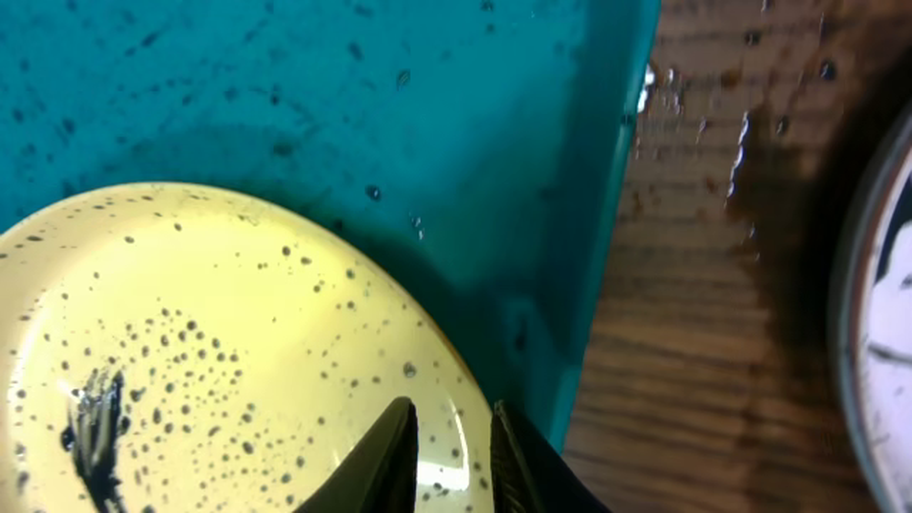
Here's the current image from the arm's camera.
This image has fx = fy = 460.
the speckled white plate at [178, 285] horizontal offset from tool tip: left: 0.08 m
